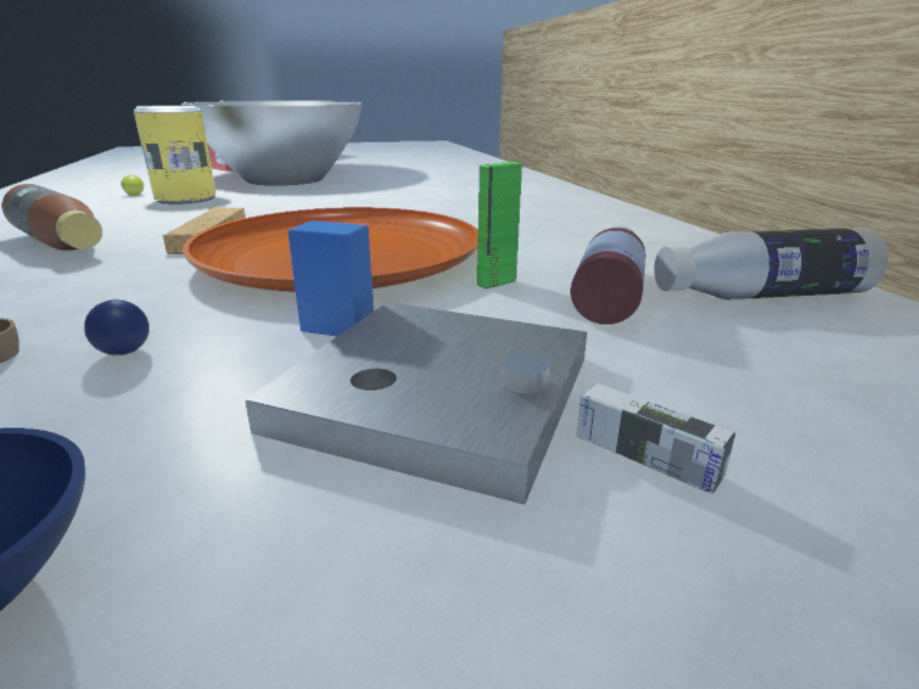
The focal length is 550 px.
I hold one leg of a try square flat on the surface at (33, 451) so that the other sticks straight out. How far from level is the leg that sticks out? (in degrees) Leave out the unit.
22
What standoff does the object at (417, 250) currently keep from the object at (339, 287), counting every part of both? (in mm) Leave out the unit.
13
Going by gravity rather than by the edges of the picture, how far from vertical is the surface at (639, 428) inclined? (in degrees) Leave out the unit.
0
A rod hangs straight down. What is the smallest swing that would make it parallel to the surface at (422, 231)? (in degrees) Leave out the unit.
69
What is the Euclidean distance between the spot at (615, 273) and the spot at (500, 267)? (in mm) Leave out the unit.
99
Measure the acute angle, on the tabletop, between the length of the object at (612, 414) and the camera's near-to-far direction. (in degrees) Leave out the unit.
49
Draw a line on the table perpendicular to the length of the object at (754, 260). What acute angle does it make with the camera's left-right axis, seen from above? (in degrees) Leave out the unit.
81
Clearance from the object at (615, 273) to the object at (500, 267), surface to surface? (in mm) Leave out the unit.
48
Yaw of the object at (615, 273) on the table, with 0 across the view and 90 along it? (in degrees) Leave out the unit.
72
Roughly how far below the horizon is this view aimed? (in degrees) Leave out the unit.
25
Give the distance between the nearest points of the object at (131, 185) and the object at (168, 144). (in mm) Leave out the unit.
31
